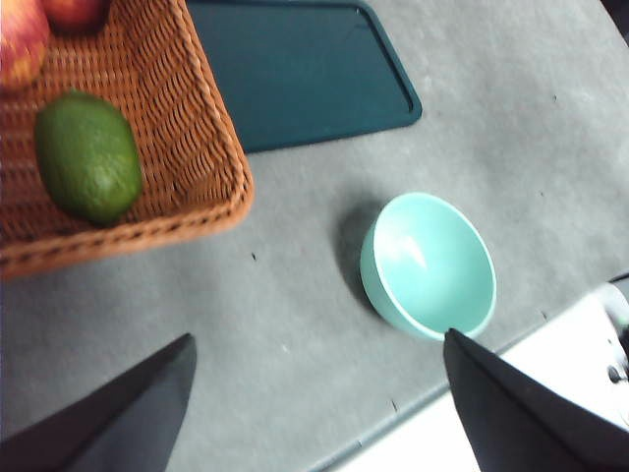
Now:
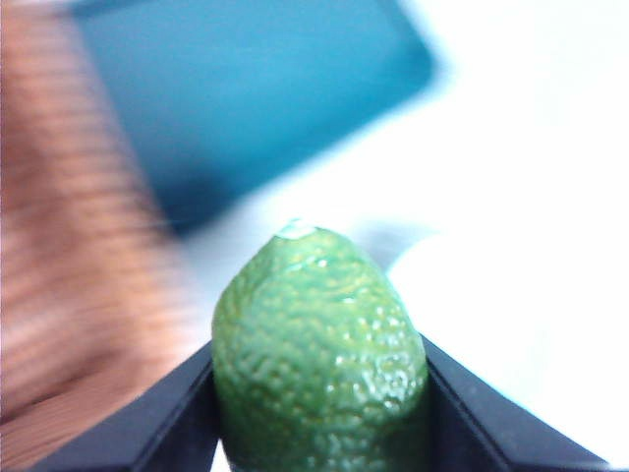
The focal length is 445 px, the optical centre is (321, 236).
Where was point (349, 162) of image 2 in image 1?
[343, 145]
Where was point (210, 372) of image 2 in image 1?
on the gripper
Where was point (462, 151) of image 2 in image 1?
[421, 163]
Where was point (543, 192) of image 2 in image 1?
[475, 206]
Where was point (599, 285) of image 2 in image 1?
[512, 280]
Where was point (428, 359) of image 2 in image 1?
on the gripper
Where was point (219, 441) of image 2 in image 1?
on the gripper
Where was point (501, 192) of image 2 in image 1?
[446, 197]
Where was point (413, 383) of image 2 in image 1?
moved
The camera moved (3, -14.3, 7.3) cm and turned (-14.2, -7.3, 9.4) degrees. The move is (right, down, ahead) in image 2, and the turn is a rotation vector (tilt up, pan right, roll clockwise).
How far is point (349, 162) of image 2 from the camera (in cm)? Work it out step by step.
Match in image 1: (343, 145)
Lens distortion: small
With the camera's turn undone = (343, 145) rotated by (14.2, 7.3, -9.4) degrees = (379, 12)
Disparity in y = 12 − 162 = -150 px
Pixels from centre = 12 − 236 = -224 px
Depth = (focal length × move down − pixels from centre × move ahead) ÷ disparity = (445 × (-14.3) − (-224) × 7.3) ÷ (-150) = (-6363.5 − (-1635.2)) ÷ (-150) = -4728.3 ÷ (-150) = 31.5 cm
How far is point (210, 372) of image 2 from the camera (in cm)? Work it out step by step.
Match in image 1: it moves with the camera, so can't triangulate
Depth ≈ 9.9 cm
